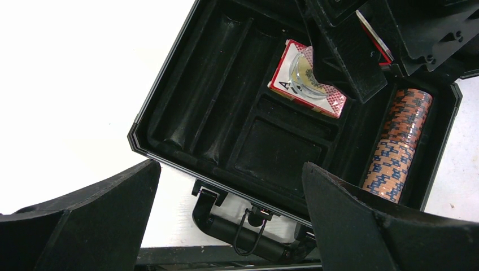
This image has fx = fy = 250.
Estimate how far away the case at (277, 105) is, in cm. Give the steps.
True size ≈ 31.7 cm
Endpoints: (169, 54), (433, 180)
Apparent size = √((433 − 169)² + (180 − 54)²) = 293 px
Depth = focal length × true size / apparent size = 250 × 31.7 / 293 = 27.0 cm
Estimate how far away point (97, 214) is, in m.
0.085
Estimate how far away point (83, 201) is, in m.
0.083
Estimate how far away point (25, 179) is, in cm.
28.3
